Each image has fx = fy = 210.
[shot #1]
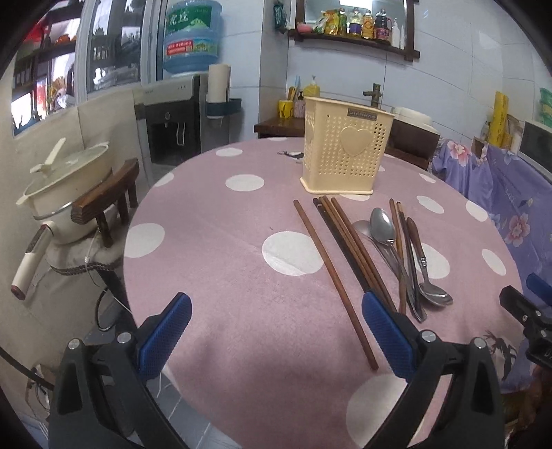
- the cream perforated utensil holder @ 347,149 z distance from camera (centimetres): 29.9
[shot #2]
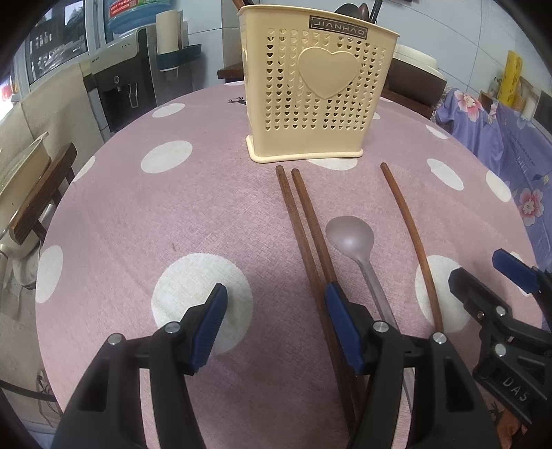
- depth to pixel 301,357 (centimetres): 10.3
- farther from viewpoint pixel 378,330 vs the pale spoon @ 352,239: pale spoon @ 352,239
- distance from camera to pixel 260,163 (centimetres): 20.6
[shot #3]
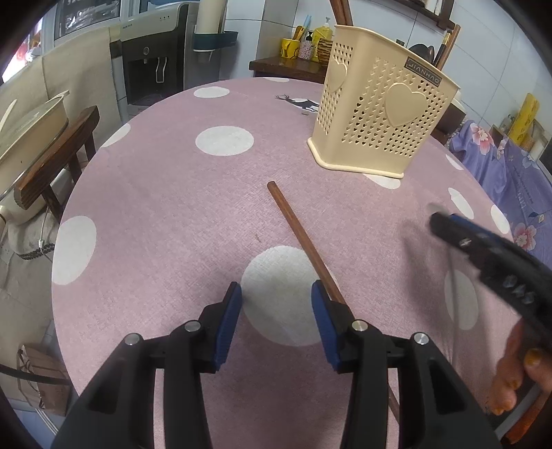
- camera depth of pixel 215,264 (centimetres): 13.7
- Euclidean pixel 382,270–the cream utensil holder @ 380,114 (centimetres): 14.6
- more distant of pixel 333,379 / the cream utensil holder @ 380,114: cream utensil holder @ 380,114
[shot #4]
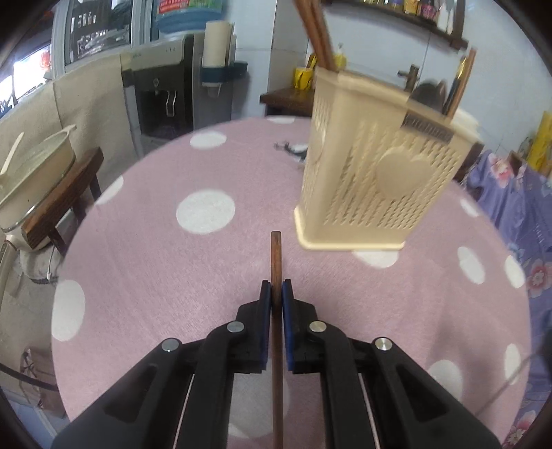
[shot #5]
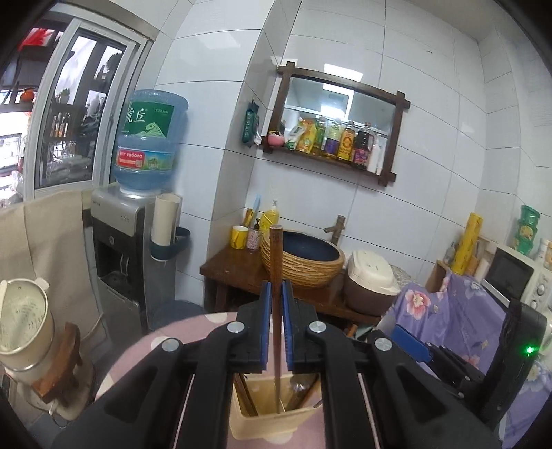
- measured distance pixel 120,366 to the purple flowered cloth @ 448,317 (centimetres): 130.0
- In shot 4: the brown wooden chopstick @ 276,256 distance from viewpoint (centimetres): 14.2
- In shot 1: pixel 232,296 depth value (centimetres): 18.2
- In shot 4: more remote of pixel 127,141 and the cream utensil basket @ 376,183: pixel 127,141
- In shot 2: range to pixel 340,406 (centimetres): 8.4
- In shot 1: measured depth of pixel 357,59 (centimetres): 84.9
